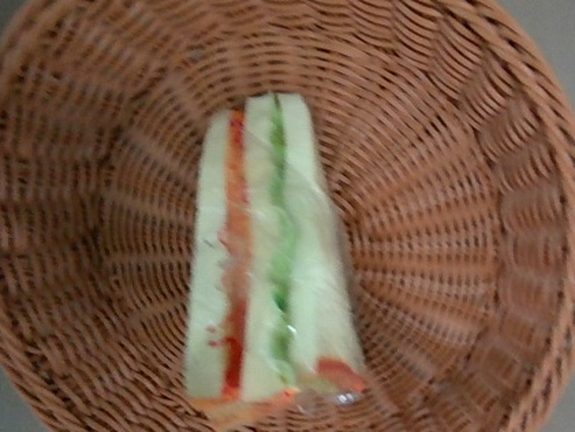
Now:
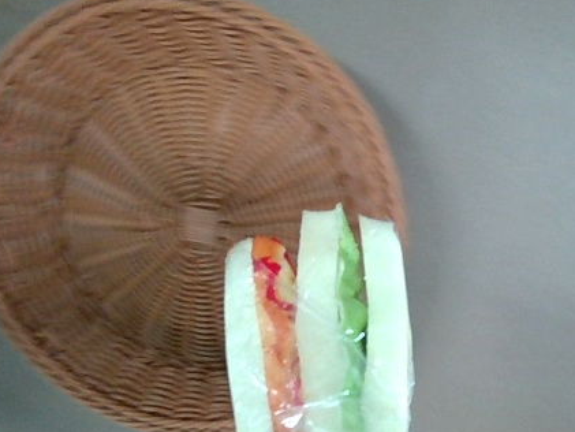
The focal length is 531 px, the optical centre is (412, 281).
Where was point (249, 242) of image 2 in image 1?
moved
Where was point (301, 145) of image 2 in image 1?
[457, 177]
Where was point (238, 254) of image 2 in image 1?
moved
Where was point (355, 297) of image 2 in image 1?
moved
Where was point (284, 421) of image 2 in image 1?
moved
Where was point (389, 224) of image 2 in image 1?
moved
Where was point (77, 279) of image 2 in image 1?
[103, 279]
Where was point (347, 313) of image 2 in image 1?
moved
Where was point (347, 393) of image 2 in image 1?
moved
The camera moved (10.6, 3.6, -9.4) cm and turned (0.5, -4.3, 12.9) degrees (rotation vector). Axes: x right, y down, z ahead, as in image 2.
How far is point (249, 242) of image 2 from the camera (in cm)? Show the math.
Same point in image 1: it moved, so can't triangulate
Estimated depth ≈ 13.2 cm
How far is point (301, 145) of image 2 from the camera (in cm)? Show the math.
Same point in image 1: (457, 177)
Lens distortion: small
With the camera's turn undone = (457, 177) rotated by (-0.5, 4.3, -12.9) degrees = (473, 169)
Disparity in x = 473 − 301 = 172 px
Pixels from centre = 473 − 412 = 61 px
Depth = (focal length × move right − pixels from centre × move ahead) / disparity = (531 × 10.6 − 61 × (-9.4)) / 172 = (5628.6 − (-573.4)) / 172 = 6202 / 172 = 36.1 cm
